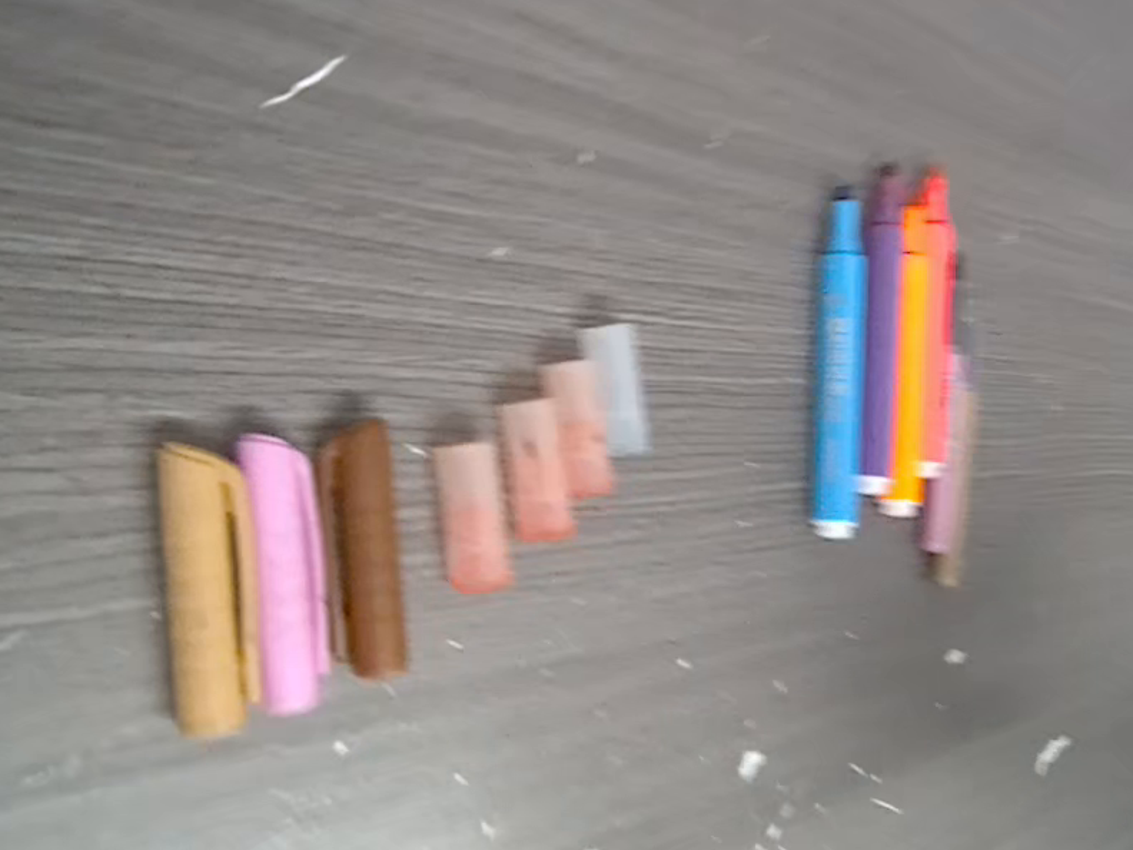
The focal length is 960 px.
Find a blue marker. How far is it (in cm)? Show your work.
Pixel: (839, 329)
Opposite edges: (835, 538), (846, 191)
Size in the image = √((846 - 835)² + (538 - 191)²) = 347 px
True size ≈ 12.1 cm
Depth = focal length × true size / size in the image = 960 × 12.1 / 347 = 33.5 cm
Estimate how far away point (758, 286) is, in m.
0.341
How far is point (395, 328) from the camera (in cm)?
24.5
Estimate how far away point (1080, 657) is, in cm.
52.6
